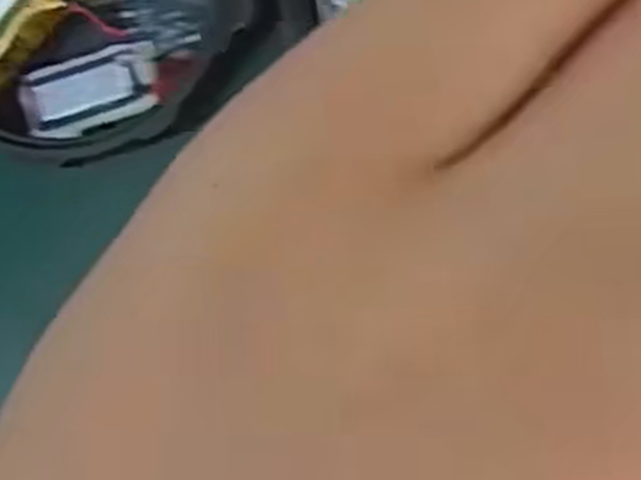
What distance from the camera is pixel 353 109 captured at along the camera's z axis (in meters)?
0.09

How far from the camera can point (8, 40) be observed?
14.7 centimetres

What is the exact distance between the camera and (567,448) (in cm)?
8.0

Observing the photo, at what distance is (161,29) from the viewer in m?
0.14

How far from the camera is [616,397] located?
8.1 cm

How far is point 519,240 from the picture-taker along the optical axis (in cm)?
8.4

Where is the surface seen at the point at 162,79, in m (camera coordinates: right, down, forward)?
(-0.020, -0.021, 0.146)

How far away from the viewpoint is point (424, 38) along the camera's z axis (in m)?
0.09

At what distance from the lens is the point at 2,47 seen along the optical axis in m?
0.15

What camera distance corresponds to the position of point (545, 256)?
0.08 meters
